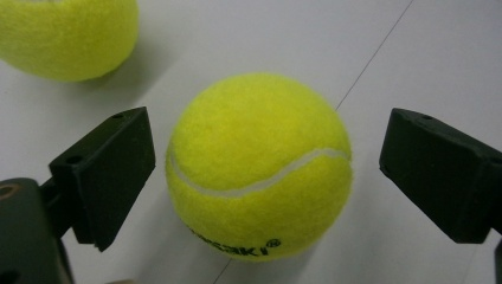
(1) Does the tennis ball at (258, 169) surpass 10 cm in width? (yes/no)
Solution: No.
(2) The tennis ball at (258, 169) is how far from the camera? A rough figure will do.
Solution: 0.07 m.
